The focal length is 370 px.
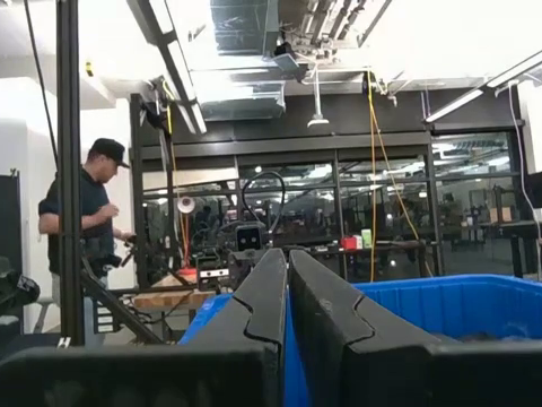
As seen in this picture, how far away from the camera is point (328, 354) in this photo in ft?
0.237

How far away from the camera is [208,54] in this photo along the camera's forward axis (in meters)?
3.486

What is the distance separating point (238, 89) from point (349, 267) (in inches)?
98.87

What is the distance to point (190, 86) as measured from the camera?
3.161 meters

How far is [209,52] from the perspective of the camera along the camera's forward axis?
11.328ft

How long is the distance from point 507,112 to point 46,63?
5.343m

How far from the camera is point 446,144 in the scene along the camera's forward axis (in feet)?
16.323

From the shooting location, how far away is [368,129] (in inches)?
199.23

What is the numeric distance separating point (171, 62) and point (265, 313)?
9.214 feet

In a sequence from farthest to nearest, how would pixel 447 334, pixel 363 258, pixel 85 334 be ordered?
pixel 363 258
pixel 85 334
pixel 447 334

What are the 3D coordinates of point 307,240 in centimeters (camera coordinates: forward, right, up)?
(487.5, 47.8, -48.1)

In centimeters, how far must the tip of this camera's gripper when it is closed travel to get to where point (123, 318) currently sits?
72.1

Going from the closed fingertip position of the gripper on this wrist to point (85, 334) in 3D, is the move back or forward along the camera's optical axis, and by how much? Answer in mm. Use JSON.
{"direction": "forward", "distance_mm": 627}

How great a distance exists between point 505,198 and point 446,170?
982mm

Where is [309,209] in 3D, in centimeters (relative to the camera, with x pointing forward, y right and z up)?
(495.5, 51.6, -8.2)

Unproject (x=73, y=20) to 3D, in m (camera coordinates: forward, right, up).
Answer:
(0.762, -0.421, 0.390)

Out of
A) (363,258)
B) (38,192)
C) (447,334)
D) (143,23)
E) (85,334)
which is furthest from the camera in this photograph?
(363,258)

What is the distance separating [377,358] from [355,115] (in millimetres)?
5307

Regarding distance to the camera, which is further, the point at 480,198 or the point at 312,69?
the point at 480,198

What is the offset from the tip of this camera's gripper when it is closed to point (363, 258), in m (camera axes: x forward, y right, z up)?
(4.473, 1.124, -0.656)

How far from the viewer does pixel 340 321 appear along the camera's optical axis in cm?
6.7

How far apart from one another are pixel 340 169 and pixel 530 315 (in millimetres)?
4629

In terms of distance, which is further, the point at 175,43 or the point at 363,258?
the point at 363,258

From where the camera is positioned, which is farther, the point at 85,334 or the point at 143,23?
the point at 143,23

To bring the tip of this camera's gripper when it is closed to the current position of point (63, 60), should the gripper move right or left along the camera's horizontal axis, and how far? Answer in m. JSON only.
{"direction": "left", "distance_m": 0.440}

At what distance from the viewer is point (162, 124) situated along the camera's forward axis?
2483 millimetres

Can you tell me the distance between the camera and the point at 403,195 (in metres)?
4.892
